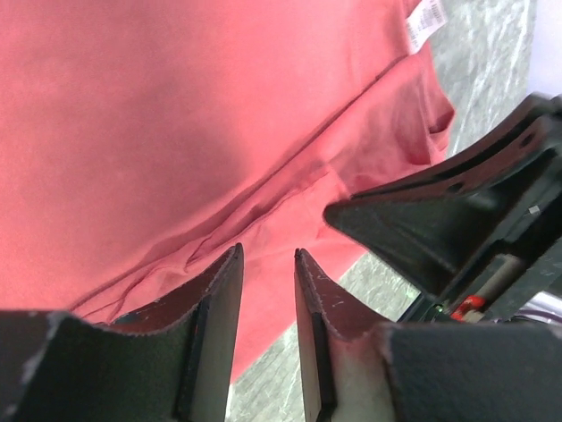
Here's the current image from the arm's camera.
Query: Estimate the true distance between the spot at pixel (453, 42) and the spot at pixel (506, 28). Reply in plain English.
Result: Looks like 11 cm.
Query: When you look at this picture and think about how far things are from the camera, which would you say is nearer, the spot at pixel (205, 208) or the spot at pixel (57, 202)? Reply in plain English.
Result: The spot at pixel (57, 202) is nearer the lens.
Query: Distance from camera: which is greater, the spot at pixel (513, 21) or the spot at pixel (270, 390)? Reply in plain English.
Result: The spot at pixel (513, 21), by depth.
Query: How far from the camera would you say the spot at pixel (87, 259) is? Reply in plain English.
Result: Looks like 15 cm.
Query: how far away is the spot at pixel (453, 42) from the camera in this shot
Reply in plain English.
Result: I'd estimate 30 cm.
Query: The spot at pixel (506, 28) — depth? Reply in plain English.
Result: 35 cm or so.
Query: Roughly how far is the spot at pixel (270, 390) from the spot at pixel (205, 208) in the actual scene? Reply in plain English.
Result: Roughly 17 cm in a straight line.
